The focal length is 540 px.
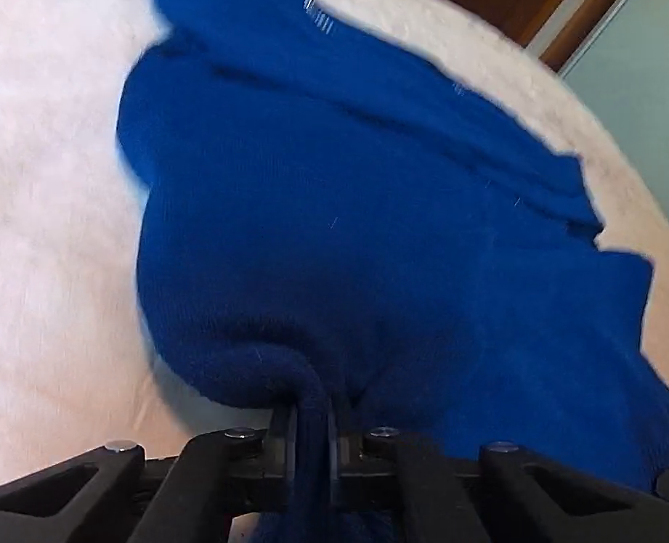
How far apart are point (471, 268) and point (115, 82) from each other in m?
0.205

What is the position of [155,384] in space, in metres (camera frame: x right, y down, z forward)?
(-0.055, 0.035, 0.160)

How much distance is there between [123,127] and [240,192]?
0.062m

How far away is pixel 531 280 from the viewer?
0.965 feet

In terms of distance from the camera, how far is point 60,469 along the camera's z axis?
8.0cm

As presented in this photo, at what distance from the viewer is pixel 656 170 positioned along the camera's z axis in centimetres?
108.5

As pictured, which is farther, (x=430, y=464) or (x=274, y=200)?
(x=274, y=200)

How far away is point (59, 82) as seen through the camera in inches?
8.83

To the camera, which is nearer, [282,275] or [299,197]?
[282,275]

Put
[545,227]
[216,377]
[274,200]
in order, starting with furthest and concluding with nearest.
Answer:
[545,227] → [274,200] → [216,377]

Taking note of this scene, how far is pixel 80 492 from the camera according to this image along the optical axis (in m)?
0.073

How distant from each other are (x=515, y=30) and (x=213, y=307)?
2917 millimetres

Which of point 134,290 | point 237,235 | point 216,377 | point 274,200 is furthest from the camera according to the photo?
point 274,200

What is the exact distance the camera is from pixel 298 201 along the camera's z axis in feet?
0.772

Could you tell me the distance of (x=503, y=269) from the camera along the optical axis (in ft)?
0.963

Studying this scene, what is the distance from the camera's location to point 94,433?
139 mm

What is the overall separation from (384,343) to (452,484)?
122 mm

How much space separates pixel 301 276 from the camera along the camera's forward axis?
0.662 feet

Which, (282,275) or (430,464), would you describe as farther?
(282,275)

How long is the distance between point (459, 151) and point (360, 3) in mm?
319

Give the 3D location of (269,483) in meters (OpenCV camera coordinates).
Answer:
(-0.012, 0.039, 0.095)

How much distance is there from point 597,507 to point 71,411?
133mm

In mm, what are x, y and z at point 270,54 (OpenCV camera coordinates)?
(-39, -137, 325)
